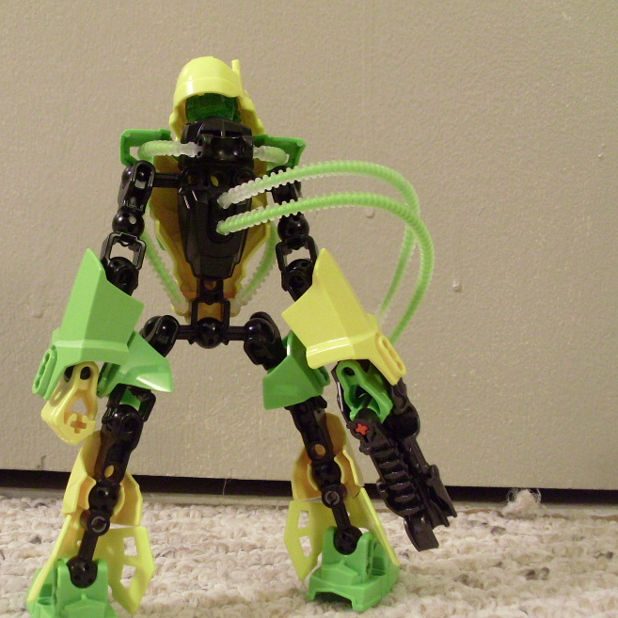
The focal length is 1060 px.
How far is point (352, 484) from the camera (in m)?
0.378
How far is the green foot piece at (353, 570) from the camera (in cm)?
38.7
